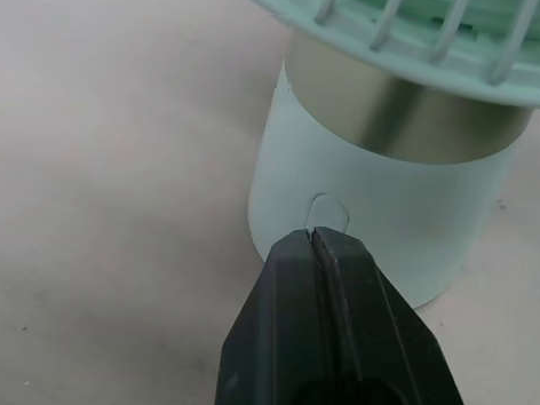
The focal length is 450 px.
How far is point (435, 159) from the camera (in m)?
0.10
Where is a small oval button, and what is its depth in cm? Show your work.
Position in the image: (327, 212)
Edges: (309, 212), (347, 213)
Apparent span = sqrt((347 - 309)**2 + (213 - 212)**2) = 38 px
True span ~ 1.0 cm
Distance from the camera = focal length * true span / apparent span = 450 * 1.0 / 38 = 11.8 cm
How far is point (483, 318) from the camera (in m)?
0.14
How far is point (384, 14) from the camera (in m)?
0.07
